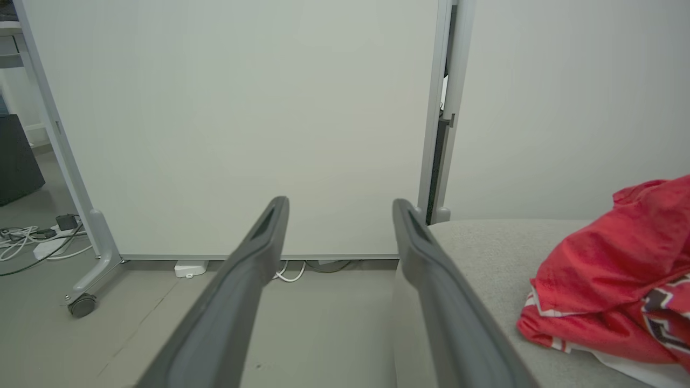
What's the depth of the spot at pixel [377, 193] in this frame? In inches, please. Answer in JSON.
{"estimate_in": 28.8}
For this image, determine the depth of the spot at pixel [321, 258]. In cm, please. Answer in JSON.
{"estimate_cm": 82.2}
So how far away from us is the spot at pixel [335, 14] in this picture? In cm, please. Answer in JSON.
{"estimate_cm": 55.8}
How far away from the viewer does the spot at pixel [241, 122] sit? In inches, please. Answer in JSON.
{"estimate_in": 25.9}
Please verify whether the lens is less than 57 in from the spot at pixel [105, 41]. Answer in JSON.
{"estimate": true}
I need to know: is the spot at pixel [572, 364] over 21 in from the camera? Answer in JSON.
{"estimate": false}
